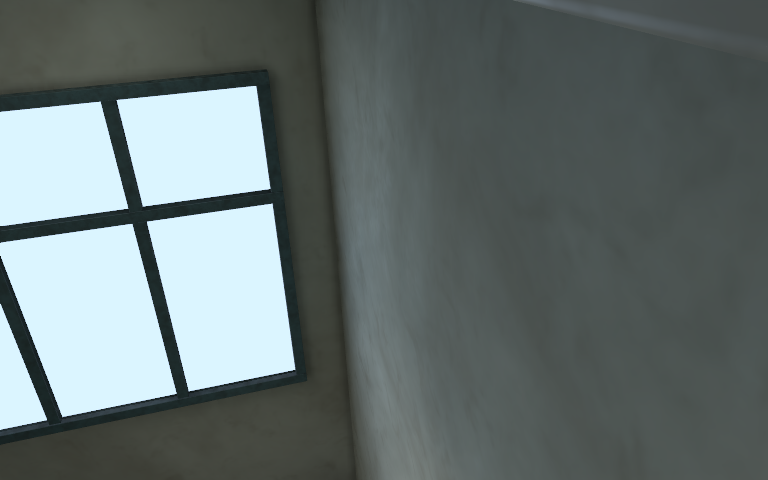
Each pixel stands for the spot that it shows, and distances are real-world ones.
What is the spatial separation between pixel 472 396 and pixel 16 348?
180.1cm

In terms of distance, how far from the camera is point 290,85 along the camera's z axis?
194.8 centimetres

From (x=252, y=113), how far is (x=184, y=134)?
223 millimetres

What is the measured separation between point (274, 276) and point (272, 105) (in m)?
0.632

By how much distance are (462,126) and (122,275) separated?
1619 millimetres

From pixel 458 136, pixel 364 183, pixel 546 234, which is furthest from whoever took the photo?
pixel 364 183

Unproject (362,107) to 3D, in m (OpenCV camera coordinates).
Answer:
(-0.051, -0.313, 1.441)

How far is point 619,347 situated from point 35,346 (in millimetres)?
2130

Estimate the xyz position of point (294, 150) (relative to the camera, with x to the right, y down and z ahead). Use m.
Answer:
(-0.301, -0.301, 2.048)

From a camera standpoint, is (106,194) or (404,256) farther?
(106,194)

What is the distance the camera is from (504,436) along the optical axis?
87.0 cm

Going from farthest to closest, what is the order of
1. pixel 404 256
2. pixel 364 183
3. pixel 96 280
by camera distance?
pixel 96 280 > pixel 364 183 > pixel 404 256

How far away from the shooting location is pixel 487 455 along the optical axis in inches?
37.65

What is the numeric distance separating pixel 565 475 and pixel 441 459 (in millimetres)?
577

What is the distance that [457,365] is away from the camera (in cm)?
103.4

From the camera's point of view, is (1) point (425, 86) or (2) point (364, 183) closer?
(1) point (425, 86)

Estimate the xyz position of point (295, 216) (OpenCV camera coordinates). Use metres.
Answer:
(-0.313, -0.083, 2.157)

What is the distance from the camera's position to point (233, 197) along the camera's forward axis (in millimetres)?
2030

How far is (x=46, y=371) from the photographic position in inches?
85.32

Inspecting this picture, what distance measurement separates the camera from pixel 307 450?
267.3 centimetres

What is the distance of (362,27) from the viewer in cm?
131.5

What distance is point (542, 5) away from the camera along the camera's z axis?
0.434 feet

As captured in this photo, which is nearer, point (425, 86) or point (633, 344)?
point (633, 344)
